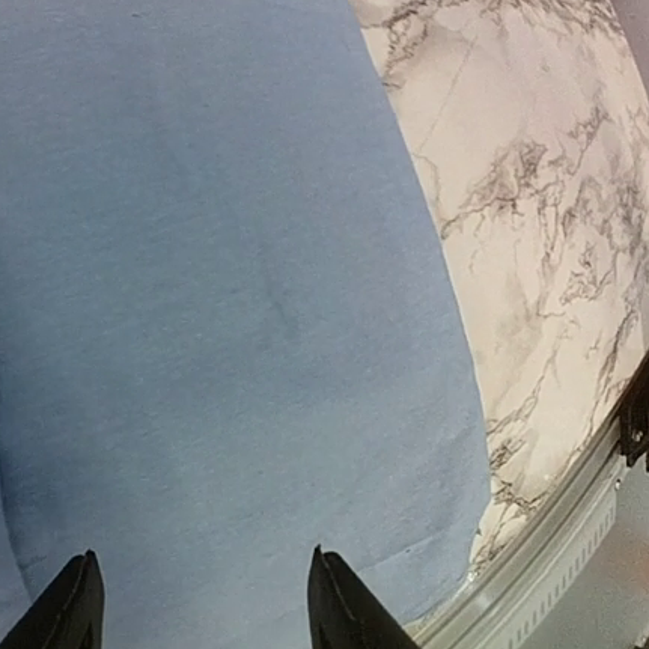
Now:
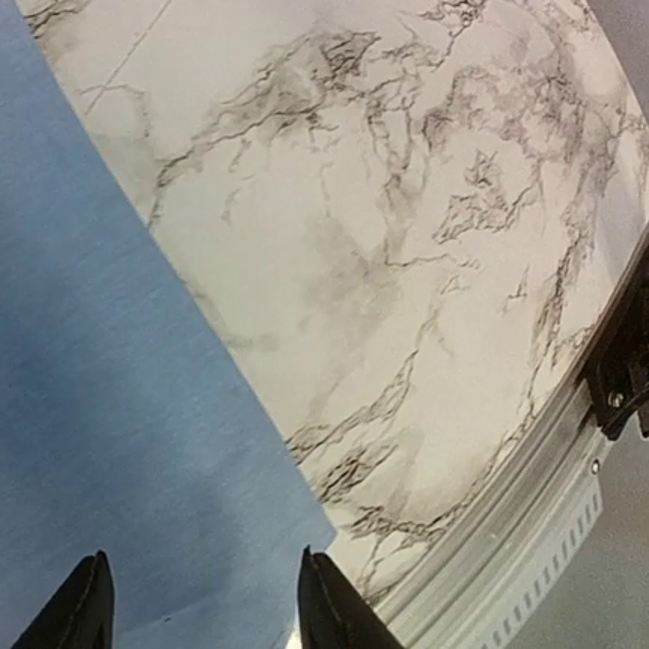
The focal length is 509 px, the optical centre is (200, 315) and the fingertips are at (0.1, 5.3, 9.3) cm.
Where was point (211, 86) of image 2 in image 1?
[468, 170]
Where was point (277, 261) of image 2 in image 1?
[490, 303]
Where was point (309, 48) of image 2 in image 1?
[514, 152]
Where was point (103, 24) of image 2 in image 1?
[414, 104]
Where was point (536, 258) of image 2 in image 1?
[607, 323]
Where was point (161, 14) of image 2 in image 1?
[444, 106]
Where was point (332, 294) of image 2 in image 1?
[511, 330]
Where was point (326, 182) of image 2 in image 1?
[516, 252]
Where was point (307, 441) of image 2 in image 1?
[487, 429]
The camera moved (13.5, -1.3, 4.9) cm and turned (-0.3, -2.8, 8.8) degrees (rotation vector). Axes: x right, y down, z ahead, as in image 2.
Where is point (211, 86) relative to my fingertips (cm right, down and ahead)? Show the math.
Same point in image 1: (468, 170)
Lens distortion: too large to triangulate
Estimated depth ≈ 17.8 cm
Right of the camera ≈ 0.4 cm
Down from the camera ≈ -8.6 cm
Offset = (right, down, depth) - fingertips = (0.4, -8.6, 17.8) - (0.1, 5.3, 9.3) = (0.3, -13.9, 8.5) cm
Between the fingers? no
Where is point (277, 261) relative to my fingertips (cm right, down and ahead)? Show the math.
Same point in image 1: (490, 303)
Lens distortion: too large to triangulate
Estimated depth ≈ 18.4 cm
Right of the camera = (x - centre x) * depth / focal length = (277 - 200) * 18.4 / 509 = 2.8 cm
Down from the camera = (y - centre y) * depth / focal length = (261 - 315) * 18.4 / 509 = -2.0 cm
Offset = (right, down, depth) - fingertips = (2.8, -2.0, 18.4) - (0.1, 5.3, 9.3) = (2.7, -7.3, 9.1) cm
Between the fingers? no
